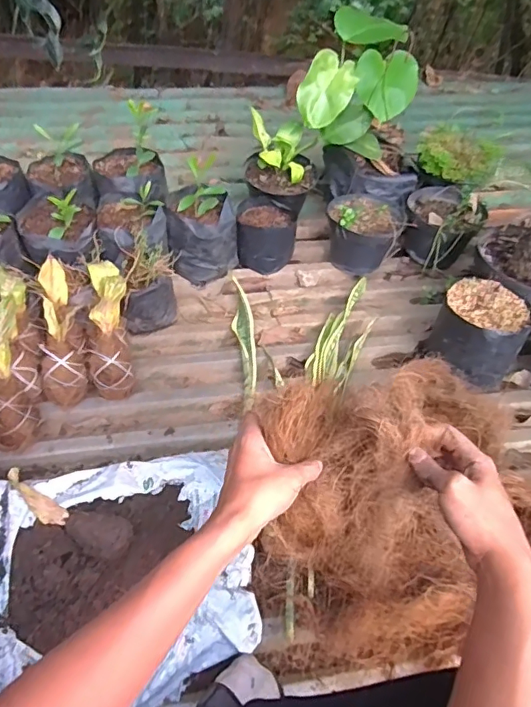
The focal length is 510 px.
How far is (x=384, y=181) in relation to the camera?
3.969 feet

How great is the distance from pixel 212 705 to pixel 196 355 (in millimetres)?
590

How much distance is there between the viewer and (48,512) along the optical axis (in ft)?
2.333

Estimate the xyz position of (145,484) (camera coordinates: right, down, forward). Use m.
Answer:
(-0.183, 0.200, 0.768)

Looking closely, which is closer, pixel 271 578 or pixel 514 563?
pixel 514 563

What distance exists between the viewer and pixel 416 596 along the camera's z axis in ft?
2.143

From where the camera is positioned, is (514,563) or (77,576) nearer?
(514,563)

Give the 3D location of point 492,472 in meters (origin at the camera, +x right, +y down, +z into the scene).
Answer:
(0.191, 0.100, 0.439)

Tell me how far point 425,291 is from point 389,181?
270 millimetres

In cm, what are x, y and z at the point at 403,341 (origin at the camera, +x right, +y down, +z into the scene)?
(28.2, -2.4, 107.2)

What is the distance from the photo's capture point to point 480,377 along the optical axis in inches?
36.98

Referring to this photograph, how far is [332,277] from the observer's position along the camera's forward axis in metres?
1.197

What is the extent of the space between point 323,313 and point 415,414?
633mm

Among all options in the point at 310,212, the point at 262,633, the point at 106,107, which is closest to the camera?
the point at 262,633

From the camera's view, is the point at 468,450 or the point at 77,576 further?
the point at 77,576

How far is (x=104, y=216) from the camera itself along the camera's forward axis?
41.26 inches

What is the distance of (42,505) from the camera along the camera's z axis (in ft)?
2.329

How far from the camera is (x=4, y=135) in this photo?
144.6 cm

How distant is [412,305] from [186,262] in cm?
49.8

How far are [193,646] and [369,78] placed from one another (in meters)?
1.066

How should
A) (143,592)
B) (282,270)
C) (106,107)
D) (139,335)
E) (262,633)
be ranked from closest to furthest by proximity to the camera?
(143,592) → (262,633) → (139,335) → (282,270) → (106,107)

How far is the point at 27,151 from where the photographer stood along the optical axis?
137.5 cm

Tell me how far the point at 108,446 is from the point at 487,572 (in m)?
0.638
